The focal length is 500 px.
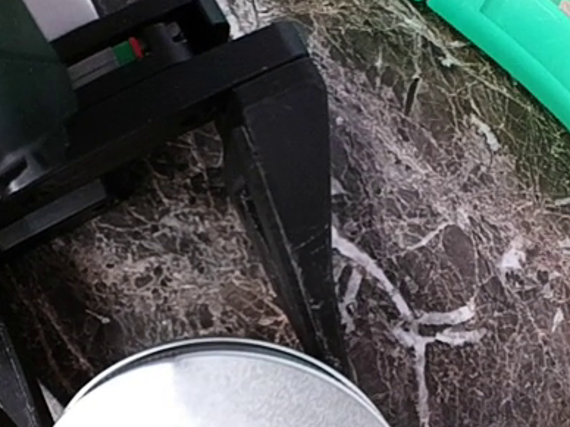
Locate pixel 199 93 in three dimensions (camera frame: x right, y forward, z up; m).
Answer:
(-0.016, 0.093, 0.023)

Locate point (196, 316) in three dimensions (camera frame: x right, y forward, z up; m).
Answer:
(-0.028, 0.155, -0.032)

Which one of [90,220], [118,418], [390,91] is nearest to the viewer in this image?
[118,418]

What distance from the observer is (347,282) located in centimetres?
16.3

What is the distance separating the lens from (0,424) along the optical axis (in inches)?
3.93

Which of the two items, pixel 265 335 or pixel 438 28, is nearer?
pixel 265 335

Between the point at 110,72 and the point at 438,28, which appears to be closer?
the point at 110,72

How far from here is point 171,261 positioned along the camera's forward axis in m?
0.157

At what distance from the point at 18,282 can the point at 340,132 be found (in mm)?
120

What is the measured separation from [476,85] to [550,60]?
0.128 feet

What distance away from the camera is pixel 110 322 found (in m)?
0.151

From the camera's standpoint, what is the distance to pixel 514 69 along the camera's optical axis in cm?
15.5

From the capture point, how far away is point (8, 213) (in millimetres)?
109

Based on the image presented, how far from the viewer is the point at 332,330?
0.117 metres

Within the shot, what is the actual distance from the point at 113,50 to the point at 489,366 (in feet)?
0.506

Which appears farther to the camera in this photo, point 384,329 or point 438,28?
point 438,28

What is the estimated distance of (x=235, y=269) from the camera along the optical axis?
0.522 ft

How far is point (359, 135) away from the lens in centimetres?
17.3

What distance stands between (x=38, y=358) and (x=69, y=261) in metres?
0.034

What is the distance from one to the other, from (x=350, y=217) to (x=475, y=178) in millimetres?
51

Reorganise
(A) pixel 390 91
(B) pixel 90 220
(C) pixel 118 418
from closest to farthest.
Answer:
(C) pixel 118 418
(B) pixel 90 220
(A) pixel 390 91

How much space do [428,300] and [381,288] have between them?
0.018m

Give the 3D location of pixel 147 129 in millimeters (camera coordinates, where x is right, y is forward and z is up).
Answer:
(-27, 95, 17)
